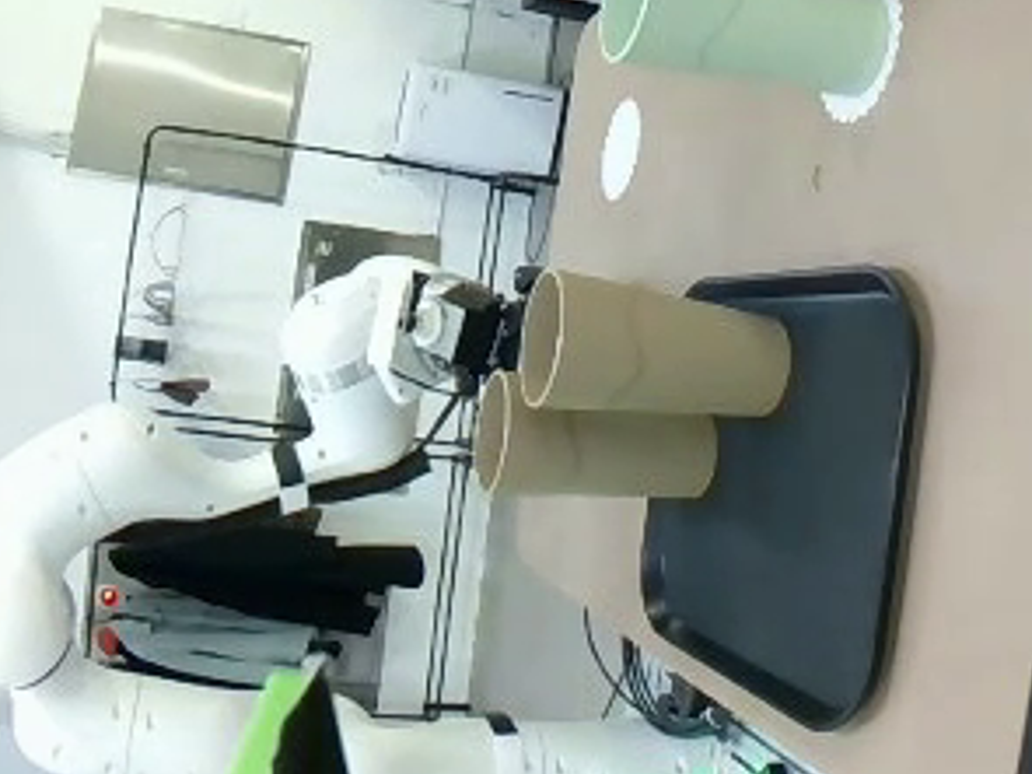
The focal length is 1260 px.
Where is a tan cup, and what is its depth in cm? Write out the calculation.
Location: (603, 341)
Opposite edges: (527, 338), (789, 352)
Apparent span = √((789 - 527)² + (352 - 338)²) = 262 px
Real span ≈ 16.8 cm
Distance = focal length × real span / apparent span = 1260 × 16.8 / 262 = 80.8 cm
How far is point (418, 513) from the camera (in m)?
4.663
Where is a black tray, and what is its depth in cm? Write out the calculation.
Location: (767, 576)
Opposite edges: (757, 696), (803, 275)
Apparent span = √((803 - 757)² + (696 - 275)²) = 424 px
Real span ≈ 26.7 cm
Distance = focal length × real span / apparent span = 1260 × 26.7 / 424 = 79.3 cm
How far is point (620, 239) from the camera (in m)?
1.138
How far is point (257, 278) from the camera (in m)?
4.461
